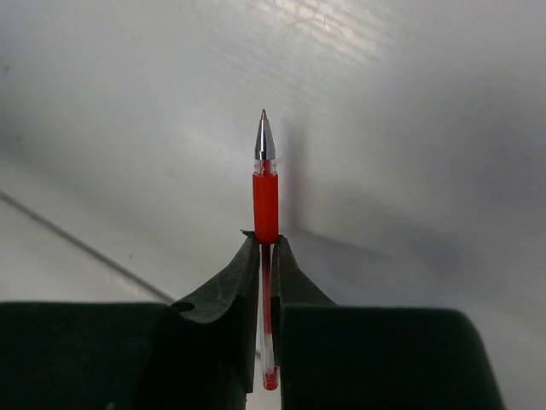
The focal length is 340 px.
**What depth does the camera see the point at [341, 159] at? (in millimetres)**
approx. 148 mm

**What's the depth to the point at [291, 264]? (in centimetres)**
approx. 11.0 cm

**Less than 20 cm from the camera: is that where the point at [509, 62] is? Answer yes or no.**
yes

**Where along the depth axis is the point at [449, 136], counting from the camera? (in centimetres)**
approx. 13.3 cm

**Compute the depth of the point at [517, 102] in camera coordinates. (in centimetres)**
approx. 12.3 cm

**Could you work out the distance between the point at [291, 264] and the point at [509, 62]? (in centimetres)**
approx. 10.7 cm

